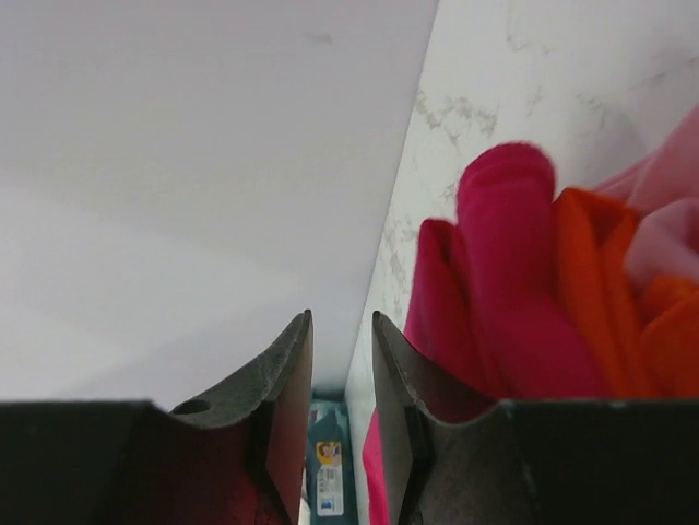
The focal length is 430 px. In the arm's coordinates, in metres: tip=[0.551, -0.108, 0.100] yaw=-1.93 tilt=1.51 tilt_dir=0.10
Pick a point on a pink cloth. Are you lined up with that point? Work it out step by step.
Pink cloth: pixel (663, 177)
Going straight down, the gripper lands at: (564, 324)
Offset right in the image ≈ 0.069 m
Offset up in the image ≈ 0.026 m
Image right, in the arm's axes = (cos(yaw), sin(yaw)) = (cos(-1.93), sin(-1.93)) = (-0.352, -0.936)
Image up, in the arm's axes = (-sin(yaw), cos(yaw)) = (0.936, -0.352)
Move = offset right × image right + offset up × image up = 0.069 × (-0.352, -0.936) + 0.026 × (0.936, -0.352) = (0.000, -0.074) m
Target = tip + move = (0.551, -0.108) + (0.000, -0.074) = (0.551, -0.182) m
Length of the move = √(0.000² + (-0.074)²) = 0.074 m
Lined up (within 0.02 m)? 0.074 ≥ 0.02, so no
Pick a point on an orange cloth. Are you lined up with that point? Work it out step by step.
Orange cloth: pixel (595, 224)
Going straight down, the gripper lands at: (564, 324)
Offset right in the image ≈ 0.061 m
Offset up in the image ≈ 0.017 m
Image right, in the arm's axes = (cos(yaw), sin(yaw)) = (cos(-1.93), sin(-1.93)) = (-0.352, -0.936)
Image up, in the arm's axes = (-sin(yaw), cos(yaw)) = (0.936, -0.352)
Move = offset right × image right + offset up × image up = 0.061 × (-0.352, -0.936) + 0.017 × (0.936, -0.352) = (-0.006, -0.063) m
Target = tip + move = (0.551, -0.108) + (-0.006, -0.063) = (0.545, -0.171) m
Length of the move = √((-0.006)² + (-0.063)²) = 0.063 m
Lined up (within 0.02 m)? 0.063 ≥ 0.02, so no
